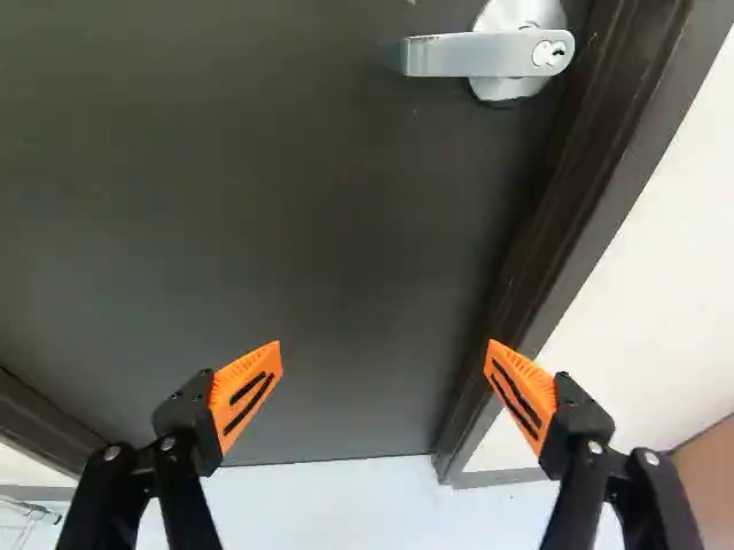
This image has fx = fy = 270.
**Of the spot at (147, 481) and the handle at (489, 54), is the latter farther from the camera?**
yes

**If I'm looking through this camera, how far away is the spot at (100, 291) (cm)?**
Estimated at 38.9 centimeters.

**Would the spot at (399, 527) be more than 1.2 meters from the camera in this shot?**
no

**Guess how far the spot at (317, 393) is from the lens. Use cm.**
60.4 centimeters or so.

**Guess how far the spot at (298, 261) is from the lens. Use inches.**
About 14.8 inches.

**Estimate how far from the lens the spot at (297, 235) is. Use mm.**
Its depth is about 349 millimeters.

